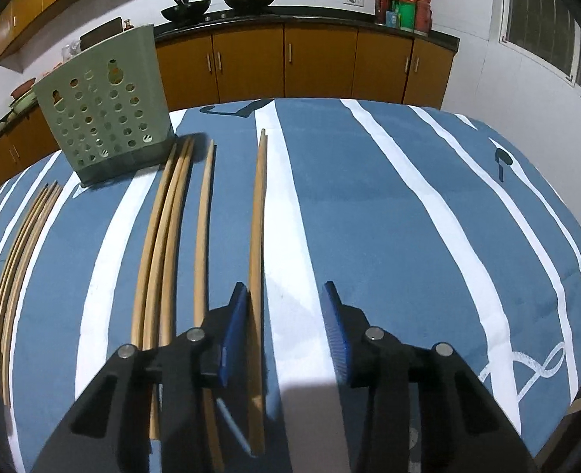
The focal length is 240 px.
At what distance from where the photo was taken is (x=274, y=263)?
14.6cm

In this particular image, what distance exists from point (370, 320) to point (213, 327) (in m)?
0.085

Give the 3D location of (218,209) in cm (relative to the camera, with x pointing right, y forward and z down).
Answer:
(-5.4, 17.4, -2.0)

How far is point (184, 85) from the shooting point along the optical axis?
3.481ft

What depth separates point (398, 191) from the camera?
19.2 centimetres

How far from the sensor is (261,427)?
0.280 feet

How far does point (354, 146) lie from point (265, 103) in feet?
0.521

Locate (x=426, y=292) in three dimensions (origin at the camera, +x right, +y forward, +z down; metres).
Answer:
(0.087, 0.132, 0.036)

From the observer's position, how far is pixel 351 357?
70 mm

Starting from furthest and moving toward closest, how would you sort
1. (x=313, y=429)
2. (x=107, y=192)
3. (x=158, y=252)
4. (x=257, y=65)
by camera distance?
(x=257, y=65) > (x=107, y=192) > (x=158, y=252) > (x=313, y=429)

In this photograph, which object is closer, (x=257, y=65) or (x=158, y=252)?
(x=158, y=252)

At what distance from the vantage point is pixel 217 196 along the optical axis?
183 millimetres

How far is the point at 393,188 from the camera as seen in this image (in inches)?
7.65

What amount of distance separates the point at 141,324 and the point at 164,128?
0.187m

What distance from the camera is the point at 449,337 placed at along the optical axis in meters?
0.112

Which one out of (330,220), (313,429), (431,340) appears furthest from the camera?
(330,220)

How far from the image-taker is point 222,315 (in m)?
0.092

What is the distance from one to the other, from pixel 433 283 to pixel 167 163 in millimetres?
247

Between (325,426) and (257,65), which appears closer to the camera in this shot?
(325,426)

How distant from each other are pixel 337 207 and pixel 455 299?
110mm

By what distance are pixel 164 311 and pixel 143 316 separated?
1.6 centimetres

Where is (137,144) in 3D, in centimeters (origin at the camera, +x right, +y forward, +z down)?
(-15.4, 19.1, -9.2)
